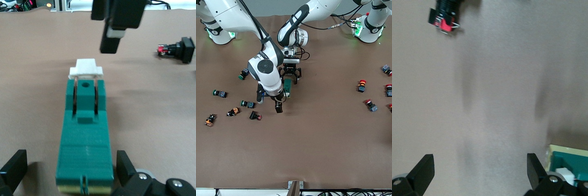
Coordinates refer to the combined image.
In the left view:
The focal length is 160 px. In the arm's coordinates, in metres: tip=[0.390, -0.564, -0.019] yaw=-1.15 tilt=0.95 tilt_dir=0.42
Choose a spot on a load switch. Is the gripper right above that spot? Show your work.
Load switch: at (85, 135)
Where the gripper would land: (71, 159)
Gap right in the image ≈ 0.014 m
Gap up in the image ≈ 0.001 m
Image right, in the arm's axes = (cos(yaw), sin(yaw)) = (cos(-1.15), sin(-1.15)) = (0.408, -0.913)
Image up, in the arm's axes = (-sin(yaw), cos(yaw)) = (0.913, 0.408)
Move = gap right * image right + gap up * image up = 0.014 * (0.408, -0.913) + 0.001 * (0.913, 0.408) = (0.007, -0.012) m
Goal = tip + move = (0.390, -0.564) + (0.007, -0.012) = (0.397, -0.576) m
Length of the move = sqrt(0.007^2 + (-0.012)^2) = 0.014 m
Lined up (within 0.02 m)? 0.014 < 0.02, so yes
